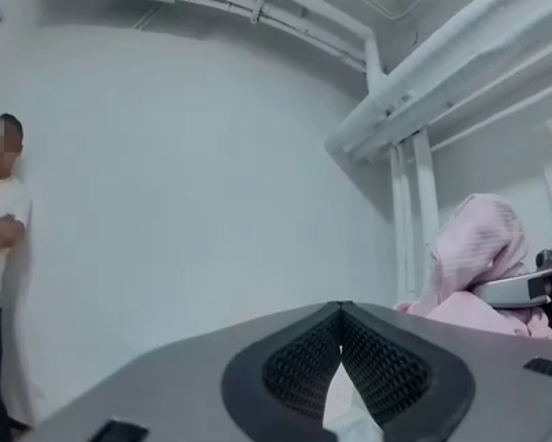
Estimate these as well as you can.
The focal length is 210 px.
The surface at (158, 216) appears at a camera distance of 1.018 metres.
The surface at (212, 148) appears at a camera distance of 1.134 metres.
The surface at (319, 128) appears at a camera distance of 1.348 metres.
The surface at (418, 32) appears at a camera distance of 0.884 metres.
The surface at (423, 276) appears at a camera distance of 0.826 metres.
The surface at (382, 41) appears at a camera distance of 1.279 metres.
